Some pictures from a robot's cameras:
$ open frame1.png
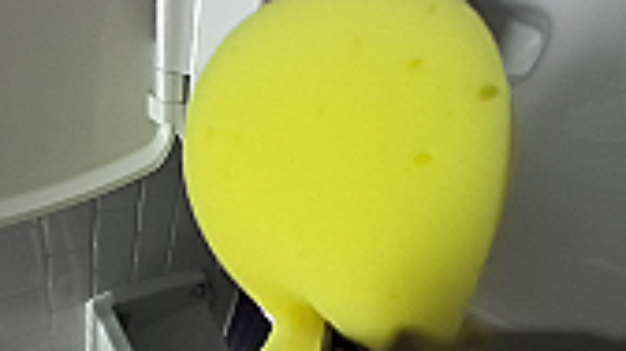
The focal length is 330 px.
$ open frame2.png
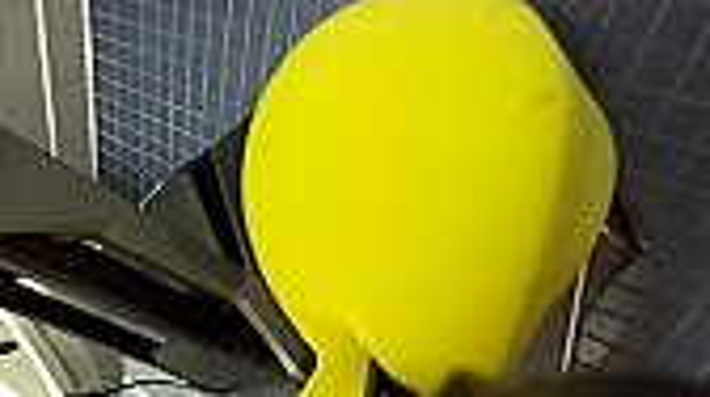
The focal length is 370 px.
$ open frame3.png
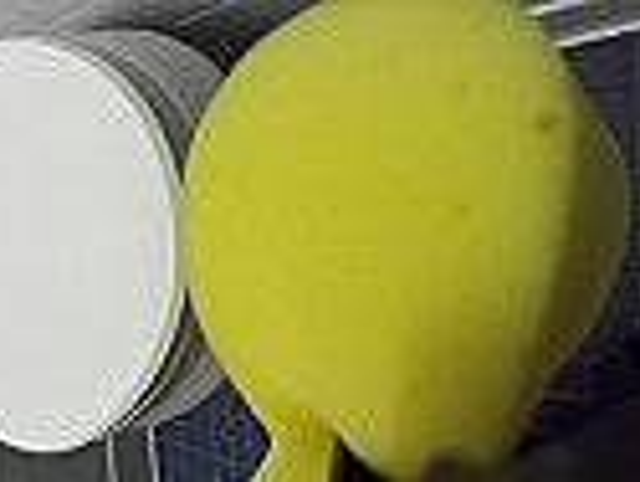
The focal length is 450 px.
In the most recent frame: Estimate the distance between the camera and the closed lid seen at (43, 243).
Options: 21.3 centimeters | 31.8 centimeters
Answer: 31.8 centimeters
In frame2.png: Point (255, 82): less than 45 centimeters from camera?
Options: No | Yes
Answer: No
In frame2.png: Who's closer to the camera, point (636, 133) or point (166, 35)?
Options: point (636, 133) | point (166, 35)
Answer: point (636, 133)
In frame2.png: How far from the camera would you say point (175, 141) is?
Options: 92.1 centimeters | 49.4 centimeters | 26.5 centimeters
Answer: 92.1 centimeters
